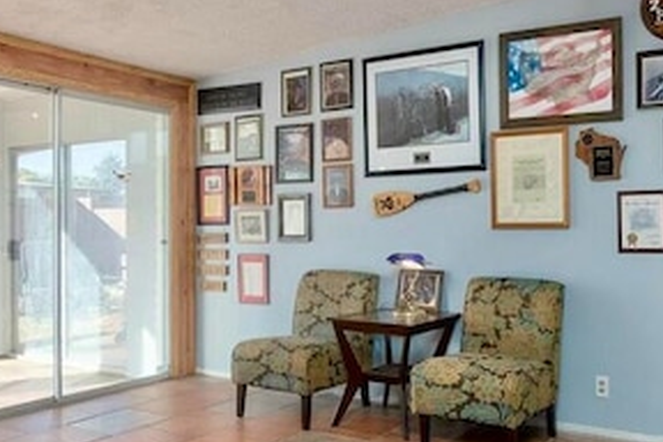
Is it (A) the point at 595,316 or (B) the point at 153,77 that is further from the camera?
(B) the point at 153,77

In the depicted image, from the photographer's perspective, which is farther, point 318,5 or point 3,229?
point 3,229

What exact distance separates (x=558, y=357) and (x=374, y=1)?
7.72 feet

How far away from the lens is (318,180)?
196 inches

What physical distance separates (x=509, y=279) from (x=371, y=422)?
123cm

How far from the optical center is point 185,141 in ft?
19.0

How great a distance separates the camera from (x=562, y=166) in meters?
3.76

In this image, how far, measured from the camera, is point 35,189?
502 centimetres

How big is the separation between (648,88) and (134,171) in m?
3.86

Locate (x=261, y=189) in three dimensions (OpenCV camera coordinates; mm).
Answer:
(-506, -233, 5327)

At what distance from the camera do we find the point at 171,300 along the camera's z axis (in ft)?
18.7

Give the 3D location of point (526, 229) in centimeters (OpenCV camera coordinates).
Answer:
(118, 5, 393)

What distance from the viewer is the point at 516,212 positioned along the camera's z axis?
3.95 m

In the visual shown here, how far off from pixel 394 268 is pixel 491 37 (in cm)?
162

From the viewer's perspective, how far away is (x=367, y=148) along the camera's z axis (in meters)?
4.68

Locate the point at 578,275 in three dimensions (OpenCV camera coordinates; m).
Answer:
(1.43, 0.31, 3.73)

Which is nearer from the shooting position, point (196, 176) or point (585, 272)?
point (585, 272)

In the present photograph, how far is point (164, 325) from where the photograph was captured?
18.8 feet

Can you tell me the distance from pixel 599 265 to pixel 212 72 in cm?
344

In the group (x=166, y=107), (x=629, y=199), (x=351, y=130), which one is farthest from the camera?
(x=166, y=107)

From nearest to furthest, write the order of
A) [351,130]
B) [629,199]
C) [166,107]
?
[629,199] → [351,130] → [166,107]

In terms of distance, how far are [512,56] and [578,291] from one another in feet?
4.76

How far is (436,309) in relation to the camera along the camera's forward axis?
4172 millimetres
